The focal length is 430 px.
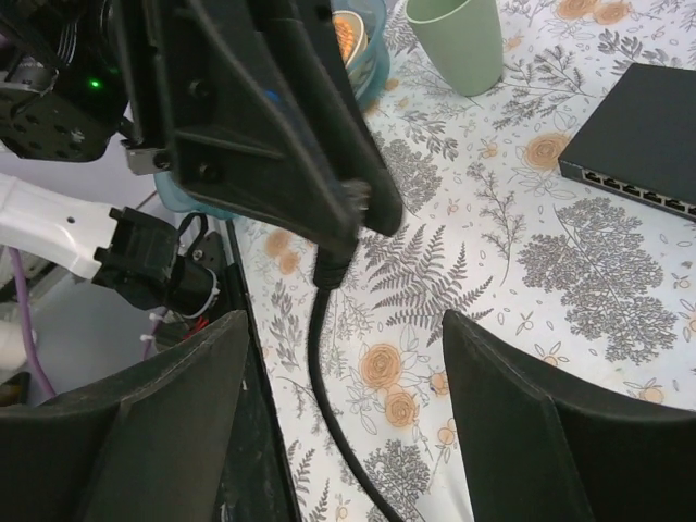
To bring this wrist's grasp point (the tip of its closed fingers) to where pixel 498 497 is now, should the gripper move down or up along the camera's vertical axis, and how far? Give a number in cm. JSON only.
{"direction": "down", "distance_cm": 3.2}

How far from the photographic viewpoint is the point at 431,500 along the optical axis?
0.300 m

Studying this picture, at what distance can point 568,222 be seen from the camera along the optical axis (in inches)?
13.19

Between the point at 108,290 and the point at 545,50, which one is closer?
the point at 545,50

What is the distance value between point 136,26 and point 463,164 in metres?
0.326

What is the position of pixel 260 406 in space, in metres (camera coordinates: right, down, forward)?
(-0.087, 0.138, 0.420)

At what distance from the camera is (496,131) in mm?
411

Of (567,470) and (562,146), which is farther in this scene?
(562,146)

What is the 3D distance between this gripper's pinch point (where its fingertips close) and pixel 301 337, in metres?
0.286

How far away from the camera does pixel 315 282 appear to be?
15.7cm

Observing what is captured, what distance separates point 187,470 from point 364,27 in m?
0.542

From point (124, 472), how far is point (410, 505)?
11.34 inches

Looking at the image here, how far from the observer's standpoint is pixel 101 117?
0.760 ft

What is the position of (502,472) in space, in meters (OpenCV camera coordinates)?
(0.033, 0.044, 0.091)

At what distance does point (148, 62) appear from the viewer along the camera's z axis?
156 mm

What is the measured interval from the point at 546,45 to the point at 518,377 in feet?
1.469

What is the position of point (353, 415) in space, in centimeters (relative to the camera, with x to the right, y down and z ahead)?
(0.5, 12.7, 36.0)

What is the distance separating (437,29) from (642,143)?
7.63 inches

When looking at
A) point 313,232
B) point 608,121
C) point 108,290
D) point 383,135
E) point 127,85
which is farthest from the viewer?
point 108,290

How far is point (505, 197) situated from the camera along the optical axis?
37.5cm

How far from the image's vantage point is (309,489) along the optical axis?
352mm

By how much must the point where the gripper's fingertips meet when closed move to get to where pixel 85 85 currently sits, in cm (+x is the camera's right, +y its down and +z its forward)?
(-13.8, -11.5, 7.5)

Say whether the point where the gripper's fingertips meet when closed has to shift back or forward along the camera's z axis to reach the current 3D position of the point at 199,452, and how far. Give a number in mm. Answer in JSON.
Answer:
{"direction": "back", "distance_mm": 48}

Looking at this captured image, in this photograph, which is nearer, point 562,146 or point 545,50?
point 562,146

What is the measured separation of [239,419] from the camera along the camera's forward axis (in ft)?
1.397

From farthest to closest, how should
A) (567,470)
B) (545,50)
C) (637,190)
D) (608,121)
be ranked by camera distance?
(545,50) > (608,121) > (637,190) > (567,470)

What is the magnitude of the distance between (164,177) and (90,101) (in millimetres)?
292
